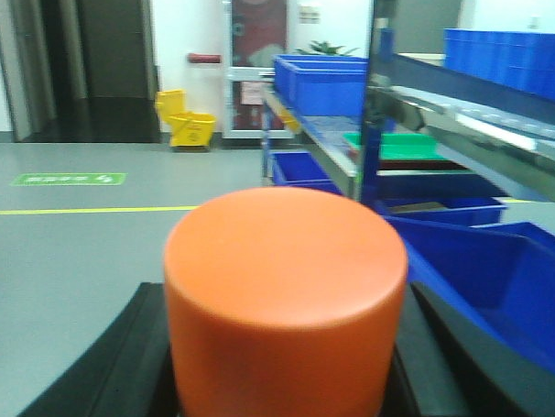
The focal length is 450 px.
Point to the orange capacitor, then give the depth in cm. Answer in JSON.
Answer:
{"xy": [284, 301], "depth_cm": 7.7}

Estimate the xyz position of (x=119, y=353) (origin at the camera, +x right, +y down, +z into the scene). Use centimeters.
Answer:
(-3.8, 3.5, 11.0)

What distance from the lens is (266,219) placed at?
0.099 meters

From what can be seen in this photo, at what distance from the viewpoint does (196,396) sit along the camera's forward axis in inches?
3.42

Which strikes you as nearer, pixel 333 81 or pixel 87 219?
pixel 333 81

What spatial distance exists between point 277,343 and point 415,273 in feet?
2.310

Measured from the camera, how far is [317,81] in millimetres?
1639

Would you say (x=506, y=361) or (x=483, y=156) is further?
(x=483, y=156)

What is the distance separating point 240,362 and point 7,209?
336.7 cm

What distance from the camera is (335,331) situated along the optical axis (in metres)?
0.076

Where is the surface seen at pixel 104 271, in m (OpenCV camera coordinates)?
(-0.857, 0.314, 2.279)

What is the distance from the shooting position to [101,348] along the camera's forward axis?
97 millimetres

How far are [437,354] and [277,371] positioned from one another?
67mm

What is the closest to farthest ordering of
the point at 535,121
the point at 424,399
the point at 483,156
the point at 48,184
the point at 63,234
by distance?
the point at 424,399
the point at 483,156
the point at 535,121
the point at 63,234
the point at 48,184

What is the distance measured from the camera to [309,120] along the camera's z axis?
1613 millimetres

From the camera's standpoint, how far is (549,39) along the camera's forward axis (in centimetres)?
103.5

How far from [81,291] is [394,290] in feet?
7.396

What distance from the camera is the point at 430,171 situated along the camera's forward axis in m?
1.058
